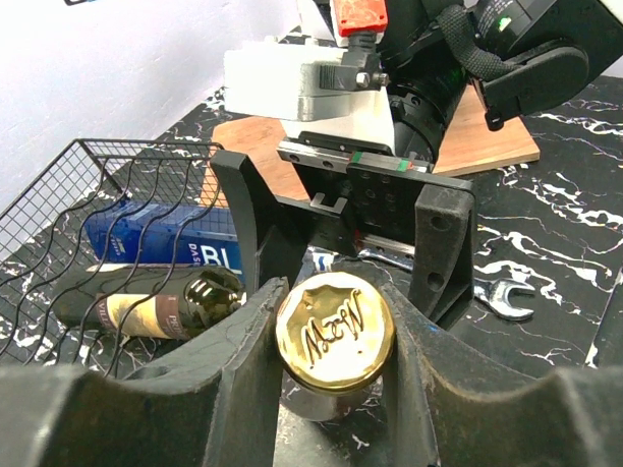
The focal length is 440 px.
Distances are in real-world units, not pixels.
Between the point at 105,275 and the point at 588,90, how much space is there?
658mm

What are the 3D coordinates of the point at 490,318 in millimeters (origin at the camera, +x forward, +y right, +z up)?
(407, 170, -81)

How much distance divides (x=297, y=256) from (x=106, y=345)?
0.32 metres

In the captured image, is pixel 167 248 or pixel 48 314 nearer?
pixel 167 248

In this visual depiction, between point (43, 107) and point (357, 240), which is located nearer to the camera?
point (357, 240)

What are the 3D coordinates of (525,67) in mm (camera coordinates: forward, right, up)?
(221, 111, 86)

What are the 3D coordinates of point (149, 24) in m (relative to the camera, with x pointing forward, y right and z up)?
(0.712, -0.256, 0.330)

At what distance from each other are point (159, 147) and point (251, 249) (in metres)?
0.57

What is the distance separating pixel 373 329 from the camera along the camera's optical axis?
10.6cm

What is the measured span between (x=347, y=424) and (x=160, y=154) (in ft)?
1.79

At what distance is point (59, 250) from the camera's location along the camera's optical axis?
0.64 metres

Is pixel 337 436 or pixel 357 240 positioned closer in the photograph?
pixel 357 240

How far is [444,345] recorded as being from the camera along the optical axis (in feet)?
0.29

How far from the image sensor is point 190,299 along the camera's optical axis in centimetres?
40.9

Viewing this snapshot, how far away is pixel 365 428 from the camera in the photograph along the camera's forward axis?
0.37 metres

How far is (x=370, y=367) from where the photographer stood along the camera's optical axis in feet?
0.34

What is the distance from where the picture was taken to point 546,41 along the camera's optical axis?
8.63 inches

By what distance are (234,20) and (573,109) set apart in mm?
608

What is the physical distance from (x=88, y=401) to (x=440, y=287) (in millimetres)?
181

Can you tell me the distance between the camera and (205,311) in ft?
1.33

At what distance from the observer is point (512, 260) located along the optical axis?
0.44m

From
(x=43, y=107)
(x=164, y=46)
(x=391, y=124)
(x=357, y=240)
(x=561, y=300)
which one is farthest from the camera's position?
(x=164, y=46)

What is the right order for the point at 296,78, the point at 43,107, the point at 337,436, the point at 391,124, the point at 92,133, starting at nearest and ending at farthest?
1. the point at 296,78
2. the point at 391,124
3. the point at 337,436
4. the point at 43,107
5. the point at 92,133
